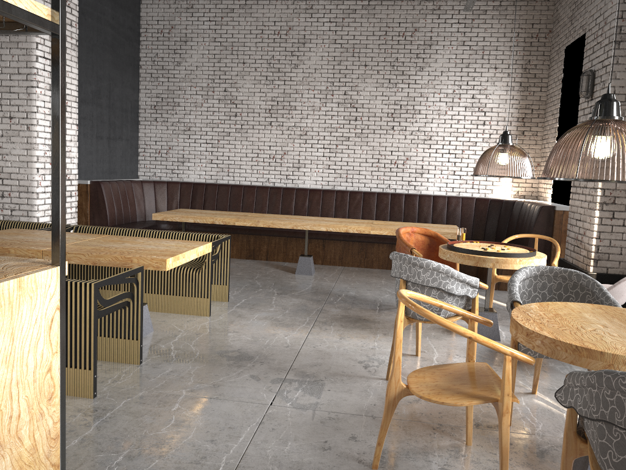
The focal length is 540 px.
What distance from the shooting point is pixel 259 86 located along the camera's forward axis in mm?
9205

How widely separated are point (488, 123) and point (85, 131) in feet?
20.4

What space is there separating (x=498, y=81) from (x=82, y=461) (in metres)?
8.02

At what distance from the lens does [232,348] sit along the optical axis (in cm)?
437

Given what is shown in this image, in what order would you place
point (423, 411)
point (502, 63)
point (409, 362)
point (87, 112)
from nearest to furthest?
point (423, 411), point (409, 362), point (87, 112), point (502, 63)

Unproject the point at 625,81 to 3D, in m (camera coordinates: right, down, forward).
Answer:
(2.93, -1.34, 5.08)

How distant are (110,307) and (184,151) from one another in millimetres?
6206

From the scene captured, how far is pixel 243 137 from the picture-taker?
9336 mm

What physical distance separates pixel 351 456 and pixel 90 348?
67.2 inches

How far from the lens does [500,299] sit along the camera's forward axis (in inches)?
259

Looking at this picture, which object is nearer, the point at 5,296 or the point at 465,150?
the point at 5,296

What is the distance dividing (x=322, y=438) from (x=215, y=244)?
2692mm

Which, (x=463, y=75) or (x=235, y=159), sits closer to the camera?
(x=463, y=75)

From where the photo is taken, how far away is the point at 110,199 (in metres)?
7.91

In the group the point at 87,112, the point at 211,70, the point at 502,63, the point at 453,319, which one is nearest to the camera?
the point at 453,319

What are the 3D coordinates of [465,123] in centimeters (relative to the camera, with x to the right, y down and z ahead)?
(247, -162, 877)

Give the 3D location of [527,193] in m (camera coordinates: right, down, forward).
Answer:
(3.45, -0.49, 8.73)

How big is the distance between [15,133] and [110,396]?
13.1ft

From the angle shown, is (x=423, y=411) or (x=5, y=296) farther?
(x=423, y=411)

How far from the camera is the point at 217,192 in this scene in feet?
29.5

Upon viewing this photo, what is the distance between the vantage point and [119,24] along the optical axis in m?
8.73

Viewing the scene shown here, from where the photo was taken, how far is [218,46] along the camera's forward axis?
925cm

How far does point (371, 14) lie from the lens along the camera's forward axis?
883 centimetres
